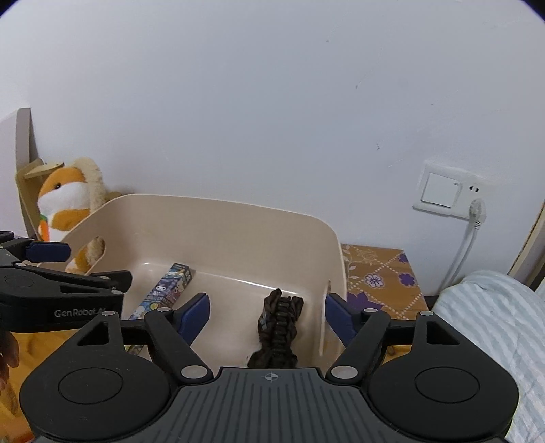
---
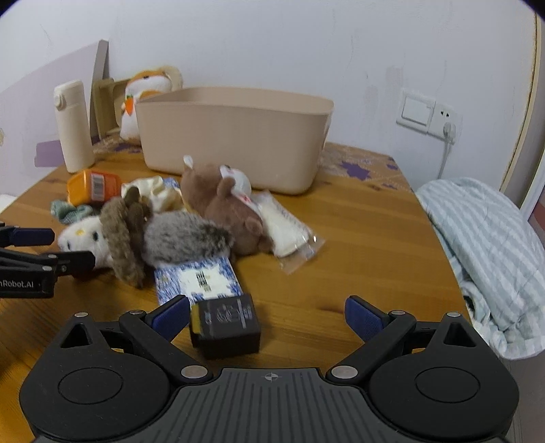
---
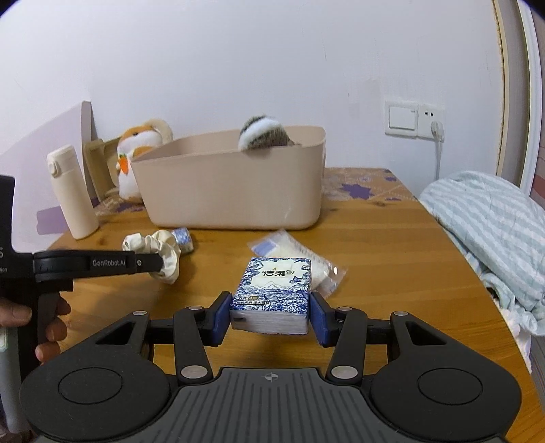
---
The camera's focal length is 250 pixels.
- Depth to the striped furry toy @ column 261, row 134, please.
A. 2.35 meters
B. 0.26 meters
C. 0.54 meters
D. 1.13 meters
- B. 0.26 meters
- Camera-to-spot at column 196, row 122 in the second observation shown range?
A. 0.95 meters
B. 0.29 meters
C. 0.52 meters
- B. 0.29 meters
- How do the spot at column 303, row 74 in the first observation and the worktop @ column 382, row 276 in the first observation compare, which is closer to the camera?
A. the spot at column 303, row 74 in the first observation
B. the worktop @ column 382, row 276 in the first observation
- A. the spot at column 303, row 74 in the first observation
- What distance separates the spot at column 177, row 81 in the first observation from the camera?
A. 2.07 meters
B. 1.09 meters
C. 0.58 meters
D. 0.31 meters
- D. 0.31 meters
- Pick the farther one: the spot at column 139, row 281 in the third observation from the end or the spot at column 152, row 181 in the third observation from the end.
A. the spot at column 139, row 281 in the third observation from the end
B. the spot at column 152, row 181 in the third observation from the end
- B. the spot at column 152, row 181 in the third observation from the end
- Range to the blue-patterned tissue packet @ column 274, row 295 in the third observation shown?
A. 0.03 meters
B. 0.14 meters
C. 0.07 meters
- B. 0.14 meters
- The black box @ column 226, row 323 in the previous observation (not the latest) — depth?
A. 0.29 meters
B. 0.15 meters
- B. 0.15 meters
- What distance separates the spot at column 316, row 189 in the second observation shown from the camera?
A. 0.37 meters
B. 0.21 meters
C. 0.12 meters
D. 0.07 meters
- A. 0.37 meters
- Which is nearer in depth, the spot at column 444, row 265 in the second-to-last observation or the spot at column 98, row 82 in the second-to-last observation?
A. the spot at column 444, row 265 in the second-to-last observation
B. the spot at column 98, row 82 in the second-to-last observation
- A. the spot at column 444, row 265 in the second-to-last observation
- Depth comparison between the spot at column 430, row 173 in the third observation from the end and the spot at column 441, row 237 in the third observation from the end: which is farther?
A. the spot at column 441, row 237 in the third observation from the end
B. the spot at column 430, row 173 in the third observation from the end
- A. the spot at column 441, row 237 in the third observation from the end
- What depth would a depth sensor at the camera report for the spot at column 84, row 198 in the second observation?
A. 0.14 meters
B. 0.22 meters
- B. 0.22 meters
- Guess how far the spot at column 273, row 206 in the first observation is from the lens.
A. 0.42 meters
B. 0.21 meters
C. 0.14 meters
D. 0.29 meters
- A. 0.42 meters
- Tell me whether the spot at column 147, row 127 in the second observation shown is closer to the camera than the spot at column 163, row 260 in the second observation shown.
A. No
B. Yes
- A. No
